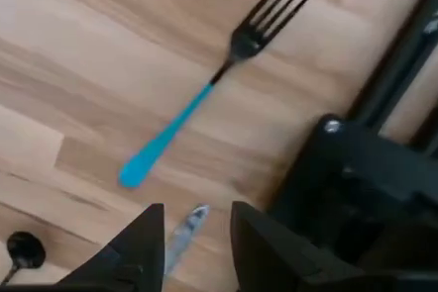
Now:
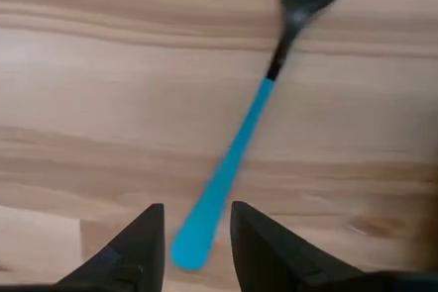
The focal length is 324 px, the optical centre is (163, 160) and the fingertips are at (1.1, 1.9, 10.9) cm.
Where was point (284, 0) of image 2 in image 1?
[231, 45]
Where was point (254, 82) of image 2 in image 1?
[201, 84]
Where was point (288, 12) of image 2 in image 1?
[231, 52]
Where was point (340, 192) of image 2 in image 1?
[229, 162]
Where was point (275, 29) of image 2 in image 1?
[222, 58]
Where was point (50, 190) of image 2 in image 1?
[51, 108]
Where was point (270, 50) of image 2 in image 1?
[215, 69]
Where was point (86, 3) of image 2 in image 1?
[122, 0]
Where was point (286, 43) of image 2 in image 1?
[224, 68]
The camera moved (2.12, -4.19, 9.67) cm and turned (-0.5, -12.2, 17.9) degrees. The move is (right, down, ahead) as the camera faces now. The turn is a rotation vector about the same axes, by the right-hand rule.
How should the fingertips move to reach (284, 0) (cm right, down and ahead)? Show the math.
Same point in image 1: (231, 45)
Lens distortion: small, but the shift is too small to rely on once the turn is undone
Depth by eye ≈ 13.1 cm
Right of the camera = (x - centre x) * depth / focal length = (284 - 163) * 13.1 / 324 = 4.9 cm
Down from the camera = (y - centre y) * depth / focal length = (0 - 160) * 13.1 / 324 = -6.5 cm
From the fingertips = (right, down, depth) - fingertips = (4.9, -6.5, 13.1) - (1.1, 1.9, 10.9) = (3.8, -8.4, 2.2) cm
Is that point where the fingertips would close? no
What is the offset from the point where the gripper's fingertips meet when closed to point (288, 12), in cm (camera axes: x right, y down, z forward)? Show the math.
Same point in image 1: (231, 52)
Lens distortion: small
Without the rotation = (231, 52) rotated by (0.5, 12.2, -17.9) degrees = (266, 15)
Disparity in x = 266 - 288 = -22 px
Pixels from centre = 266 - 163 = 103 px
Depth = (focal length * move right - pixels from centre * move ahead) / disparity = (324 * 2.12 - 103 * 9.67) / (-22) = (686.88 - 996.01) / (-22) = -309.13 / (-22) = 14.1 cm
Right of the camera = (x - centre x) * depth / focal length = (288 - 163) * 14.1 / 324 = 5.4 cm
Down from the camera = (y - centre y) * depth / focal length = (12 - 160) * 14.1 / 324 = -6.4 cm
From the fingertips = (right, down, depth) - fingertips = (5.4, -6.4, 14.1) - (1.1, 1.9, 10.9) = (4.3, -8.3, 3.2) cm
Is that point where the fingertips would close? no
